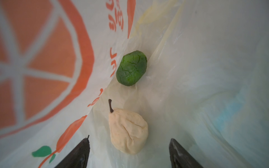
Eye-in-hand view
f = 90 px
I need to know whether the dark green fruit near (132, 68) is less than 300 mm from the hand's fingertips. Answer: yes
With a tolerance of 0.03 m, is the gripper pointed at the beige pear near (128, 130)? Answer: no
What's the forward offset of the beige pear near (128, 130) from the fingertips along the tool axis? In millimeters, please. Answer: 63
